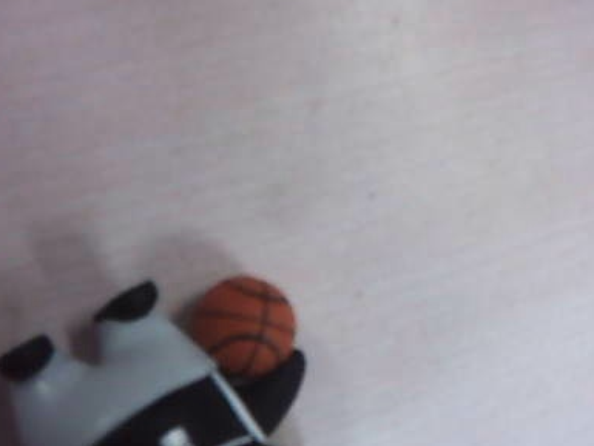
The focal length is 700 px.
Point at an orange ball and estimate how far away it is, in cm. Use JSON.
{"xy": [244, 323], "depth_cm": 9.8}
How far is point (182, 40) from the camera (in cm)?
10.4
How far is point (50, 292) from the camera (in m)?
0.099
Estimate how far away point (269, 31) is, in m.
0.109
